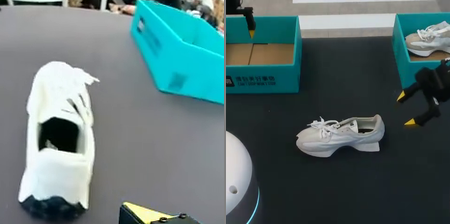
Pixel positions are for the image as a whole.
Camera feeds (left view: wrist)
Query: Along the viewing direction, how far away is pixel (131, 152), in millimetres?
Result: The depth is 346 millimetres.
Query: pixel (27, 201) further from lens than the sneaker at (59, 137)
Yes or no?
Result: No.
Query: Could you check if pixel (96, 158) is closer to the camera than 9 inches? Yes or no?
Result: No.
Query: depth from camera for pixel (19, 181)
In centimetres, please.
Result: 25.2 centimetres, roughly.
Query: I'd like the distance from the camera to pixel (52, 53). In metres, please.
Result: About 0.511 metres from the camera.
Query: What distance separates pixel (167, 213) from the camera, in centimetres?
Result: Its depth is about 28.1 centimetres.
